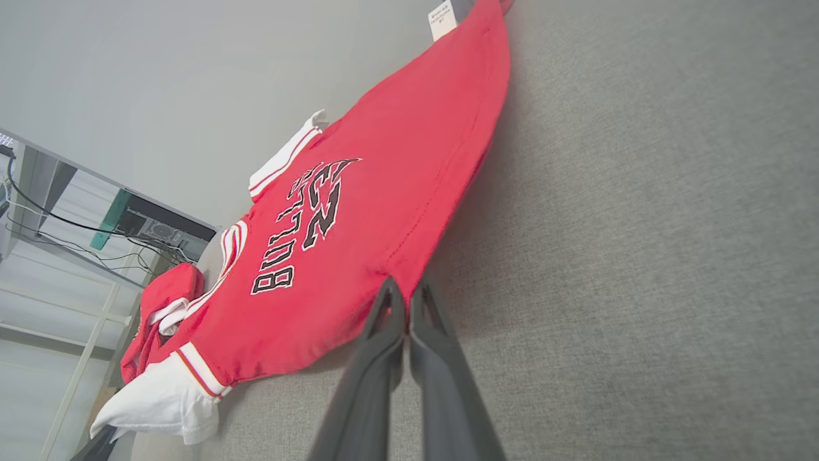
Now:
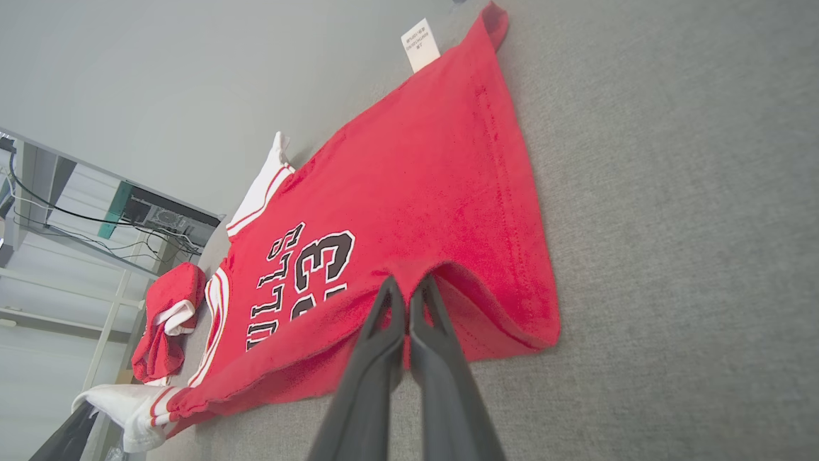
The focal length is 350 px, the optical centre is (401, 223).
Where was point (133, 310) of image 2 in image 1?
[119, 326]
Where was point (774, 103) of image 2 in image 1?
[781, 67]
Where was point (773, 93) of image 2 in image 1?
[779, 59]
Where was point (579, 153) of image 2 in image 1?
[595, 125]
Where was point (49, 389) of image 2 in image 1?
[26, 406]
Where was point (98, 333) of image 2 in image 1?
[80, 348]
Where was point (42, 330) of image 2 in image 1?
[24, 343]
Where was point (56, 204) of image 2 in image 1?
[52, 211]
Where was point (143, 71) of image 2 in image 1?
[152, 78]
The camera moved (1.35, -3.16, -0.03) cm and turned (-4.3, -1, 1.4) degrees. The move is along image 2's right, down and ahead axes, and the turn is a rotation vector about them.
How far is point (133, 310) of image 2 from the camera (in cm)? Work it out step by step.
In image 1: (119, 326)
Lens distortion: small
With the camera's turn undone = (119, 326) rotated by (4.3, 1, -1.4) degrees = (136, 303)
Disparity in y = 303 - 310 = -7 px, too small to triangulate
Depth by eye ≈ 185.8 cm
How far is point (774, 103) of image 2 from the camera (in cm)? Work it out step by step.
In image 1: (781, 67)
Lens distortion: too large to triangulate
Depth by eye ≈ 12.6 cm
